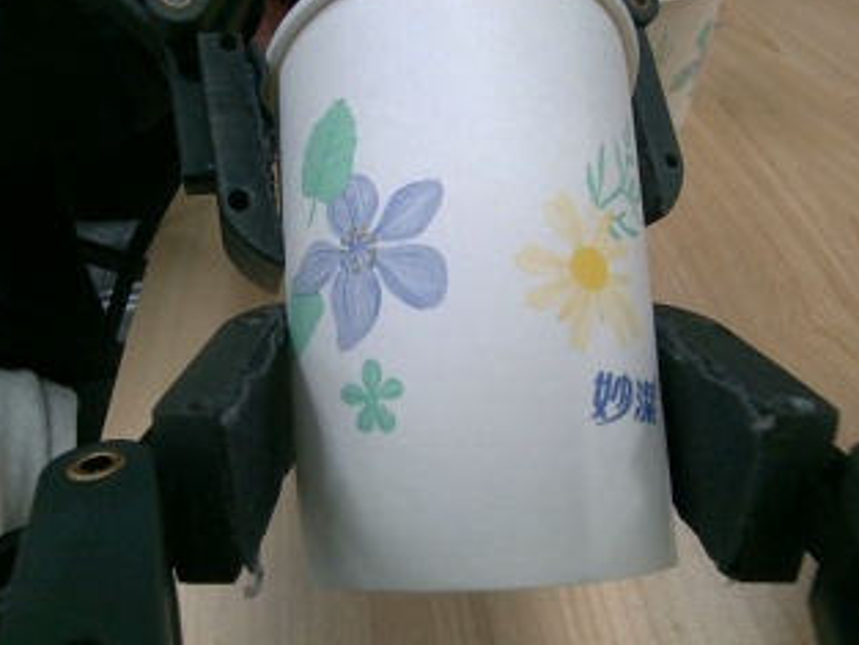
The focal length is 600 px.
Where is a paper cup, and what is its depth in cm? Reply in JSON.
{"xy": [484, 451], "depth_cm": 6.9}
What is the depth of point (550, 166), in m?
0.075
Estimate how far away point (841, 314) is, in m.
0.234
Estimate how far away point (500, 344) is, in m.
0.070
